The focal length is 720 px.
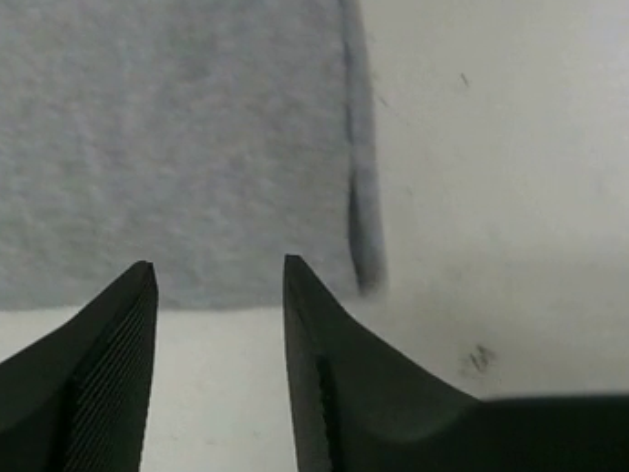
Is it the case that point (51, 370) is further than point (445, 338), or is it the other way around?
point (445, 338)

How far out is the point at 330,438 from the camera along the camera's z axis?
64 millimetres

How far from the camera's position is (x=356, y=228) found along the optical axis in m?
0.226

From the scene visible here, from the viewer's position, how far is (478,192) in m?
0.207

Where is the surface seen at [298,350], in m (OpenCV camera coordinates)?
(-0.003, 0.017, 0.109)

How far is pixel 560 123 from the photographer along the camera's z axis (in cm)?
19.4

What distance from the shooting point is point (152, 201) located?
0.872ft

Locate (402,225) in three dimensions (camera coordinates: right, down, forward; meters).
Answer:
(0.026, -0.004, 0.218)

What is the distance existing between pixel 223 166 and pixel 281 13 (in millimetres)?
56

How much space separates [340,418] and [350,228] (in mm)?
154

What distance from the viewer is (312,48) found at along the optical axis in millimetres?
228

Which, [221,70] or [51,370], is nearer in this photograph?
[51,370]

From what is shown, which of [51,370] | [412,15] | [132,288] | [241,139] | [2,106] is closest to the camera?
[51,370]

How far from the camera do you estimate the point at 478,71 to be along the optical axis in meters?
0.204

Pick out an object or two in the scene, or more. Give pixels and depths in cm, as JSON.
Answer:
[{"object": "clothes", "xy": [41, 31], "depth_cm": 29.1}]

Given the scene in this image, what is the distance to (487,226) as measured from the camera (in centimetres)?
20.6

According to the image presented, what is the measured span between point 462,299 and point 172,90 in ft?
0.415

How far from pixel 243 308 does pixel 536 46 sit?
4.93 inches
